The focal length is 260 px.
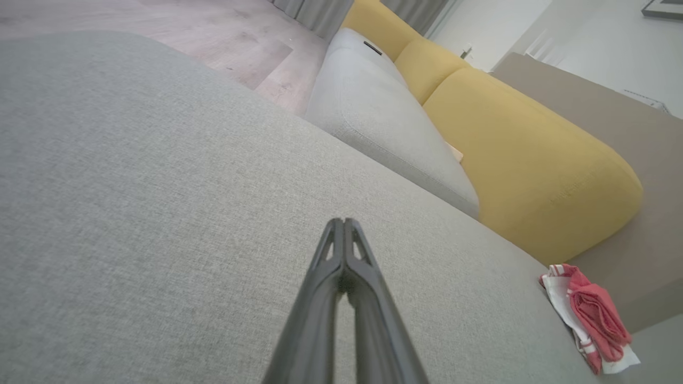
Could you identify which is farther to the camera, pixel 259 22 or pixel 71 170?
pixel 259 22

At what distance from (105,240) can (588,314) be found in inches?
24.31

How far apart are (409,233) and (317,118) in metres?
0.537

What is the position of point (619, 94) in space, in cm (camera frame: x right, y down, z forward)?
(104.8, -41.3, 92.2)

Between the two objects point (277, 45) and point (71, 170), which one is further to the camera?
point (277, 45)

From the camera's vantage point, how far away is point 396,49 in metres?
2.526

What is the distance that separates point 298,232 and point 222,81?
10.58 inches

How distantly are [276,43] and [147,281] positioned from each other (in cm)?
224.4

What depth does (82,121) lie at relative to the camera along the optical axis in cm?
18.7

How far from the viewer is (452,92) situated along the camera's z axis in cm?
138.8

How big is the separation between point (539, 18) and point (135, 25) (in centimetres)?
212.9

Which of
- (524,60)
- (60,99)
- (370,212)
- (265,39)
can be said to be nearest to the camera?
(60,99)

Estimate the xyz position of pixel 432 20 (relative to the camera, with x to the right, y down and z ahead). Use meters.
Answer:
(1.103, -2.229, 3.096)

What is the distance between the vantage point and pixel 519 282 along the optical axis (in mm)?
421

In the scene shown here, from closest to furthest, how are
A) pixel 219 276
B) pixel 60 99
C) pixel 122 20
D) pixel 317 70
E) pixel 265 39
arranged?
pixel 219 276 → pixel 60 99 → pixel 122 20 → pixel 265 39 → pixel 317 70

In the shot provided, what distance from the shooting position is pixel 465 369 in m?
0.226

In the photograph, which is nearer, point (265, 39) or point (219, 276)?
point (219, 276)

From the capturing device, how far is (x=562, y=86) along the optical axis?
117.2 centimetres

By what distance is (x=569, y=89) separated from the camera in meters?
1.131

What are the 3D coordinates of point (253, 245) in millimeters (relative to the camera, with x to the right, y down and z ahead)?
(-66, 31, 194)

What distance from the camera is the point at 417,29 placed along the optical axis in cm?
316.0

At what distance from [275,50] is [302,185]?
192.9cm

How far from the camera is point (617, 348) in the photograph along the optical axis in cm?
35.9
